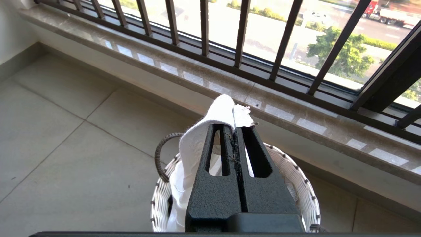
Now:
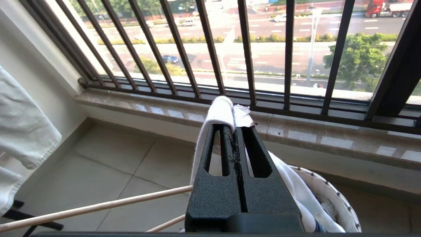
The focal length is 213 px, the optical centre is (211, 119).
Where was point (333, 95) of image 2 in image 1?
[325, 78]
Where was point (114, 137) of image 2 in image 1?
[70, 74]
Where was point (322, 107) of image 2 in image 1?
[310, 87]
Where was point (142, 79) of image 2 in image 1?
[112, 8]
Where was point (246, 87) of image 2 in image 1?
[233, 47]
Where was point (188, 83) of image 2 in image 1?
[167, 27]
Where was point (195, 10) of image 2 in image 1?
out of view
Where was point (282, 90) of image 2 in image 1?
[271, 59]
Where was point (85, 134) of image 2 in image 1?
[33, 62]
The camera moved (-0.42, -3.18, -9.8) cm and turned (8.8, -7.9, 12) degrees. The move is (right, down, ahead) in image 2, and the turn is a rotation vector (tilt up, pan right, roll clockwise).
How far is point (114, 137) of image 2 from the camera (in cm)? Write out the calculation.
Match in image 1: (70, 74)
Lens distortion: small
With the camera's turn undone = (70, 74) rotated by (-8.8, 7.9, -12) degrees = (108, 134)
Parallax in x = 108 - 114 = -6 px, too small to triangulate
Depth ~ 134.8 cm
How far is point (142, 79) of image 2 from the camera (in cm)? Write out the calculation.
Match in image 1: (112, 8)
Lens distortion: small
With the camera's turn undone = (112, 8) rotated by (-8.8, 7.9, -12) degrees = (135, 68)
Parallax in y = 68 - 79 = -11 px
Pixels from centre = 68 - 119 = -51 px
Depth = (focal length * move down - pixels from centre * move ahead) / parallax = (213 * (-3.18) - (-51) * (-9.8)) / (-11) = (-677.34 - 499.8) / (-11) = -1177.14 / (-11) = 107.0 cm
